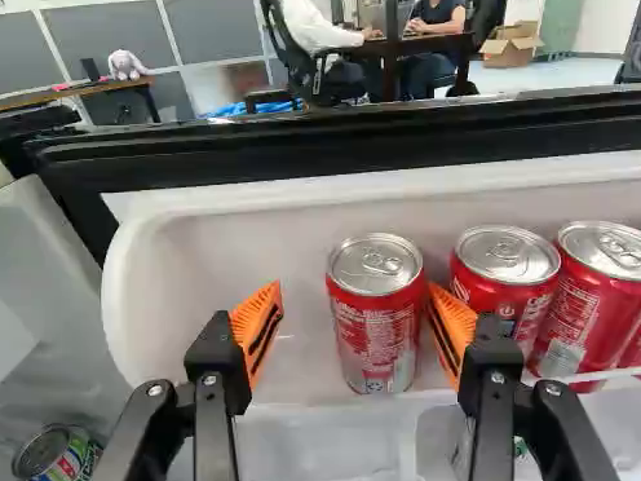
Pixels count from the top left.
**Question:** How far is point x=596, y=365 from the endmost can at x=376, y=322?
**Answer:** 5.5 in

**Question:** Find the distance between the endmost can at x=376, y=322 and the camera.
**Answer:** 6.5 in

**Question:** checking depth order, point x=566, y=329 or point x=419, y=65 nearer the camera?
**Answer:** point x=566, y=329

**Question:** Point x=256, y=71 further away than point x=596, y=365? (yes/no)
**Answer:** yes

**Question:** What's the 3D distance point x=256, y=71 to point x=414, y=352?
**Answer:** 149.9 in

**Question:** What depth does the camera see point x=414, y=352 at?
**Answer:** 7.4 in

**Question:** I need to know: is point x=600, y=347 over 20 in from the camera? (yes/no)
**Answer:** no

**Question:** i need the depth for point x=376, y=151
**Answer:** 6.5 in

